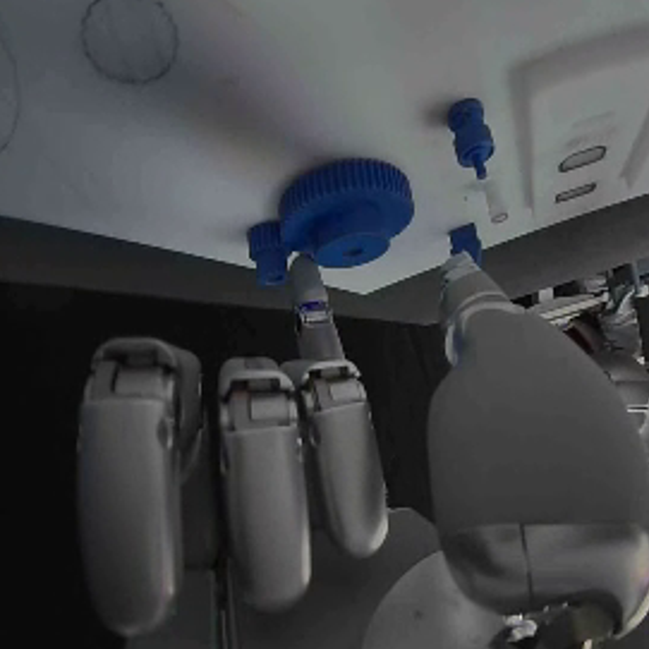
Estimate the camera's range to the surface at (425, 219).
6.8 inches
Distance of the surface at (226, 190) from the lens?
4.8 inches
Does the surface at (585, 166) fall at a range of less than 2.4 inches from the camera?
No
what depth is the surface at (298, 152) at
4.3 inches
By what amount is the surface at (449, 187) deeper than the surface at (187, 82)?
2.8 inches
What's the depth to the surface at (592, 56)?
2.4 inches
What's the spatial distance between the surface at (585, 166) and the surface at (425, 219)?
3.6 inches
